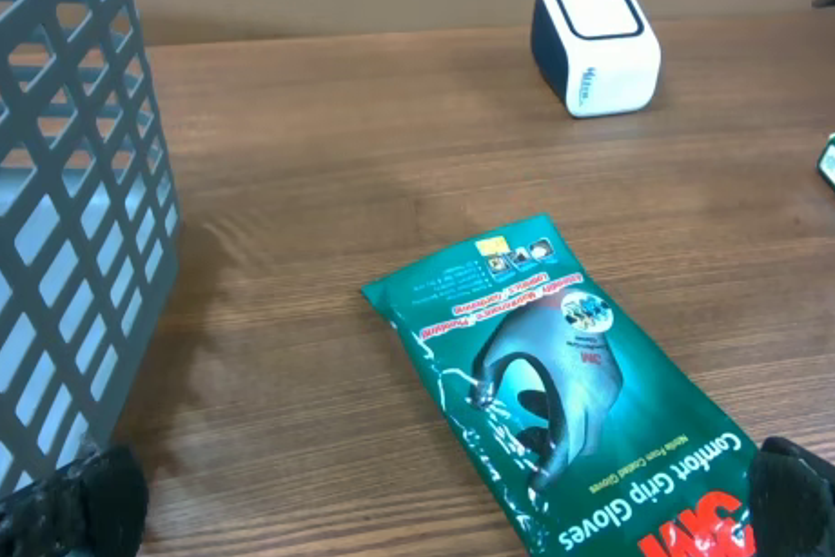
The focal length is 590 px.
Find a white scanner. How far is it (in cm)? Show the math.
Location: (599, 40)
Endpoints: (532, 46), (655, 38)
Apparent size = √((655 - 532)² + (46 - 38)²) = 123 px
True size ≈ 11.1 cm
Depth = focal length · true size / apparent size = 590 · 11.1 / 123 = 53.2 cm
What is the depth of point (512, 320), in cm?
34.3
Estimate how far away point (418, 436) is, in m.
0.309
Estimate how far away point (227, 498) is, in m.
0.282
